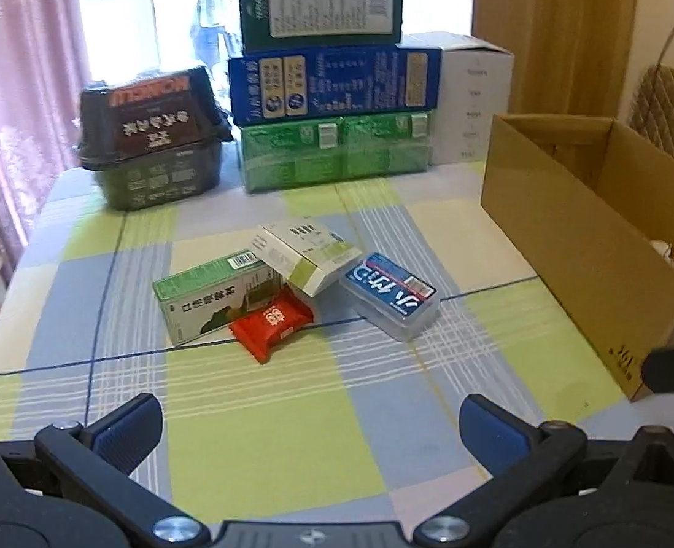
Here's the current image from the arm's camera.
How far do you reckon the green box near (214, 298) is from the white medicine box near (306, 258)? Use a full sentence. A straight line from the green box near (214, 298) to the white medicine box near (306, 258) would be 3.5 in long.
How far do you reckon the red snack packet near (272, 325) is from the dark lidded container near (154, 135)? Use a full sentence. A straight line from the red snack packet near (272, 325) to the dark lidded container near (154, 135) would be 11.3 in long.
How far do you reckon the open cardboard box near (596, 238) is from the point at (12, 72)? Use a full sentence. A straight line from the open cardboard box near (596, 238) to the point at (12, 72) would be 62.6 in long.
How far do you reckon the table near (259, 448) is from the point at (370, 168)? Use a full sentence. A straight line from the table near (259, 448) to the point at (370, 168) would be 16.3 in long.
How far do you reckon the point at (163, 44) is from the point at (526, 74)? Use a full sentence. A straight line from the point at (163, 44) to the point at (526, 74) would be 49.8 in long.
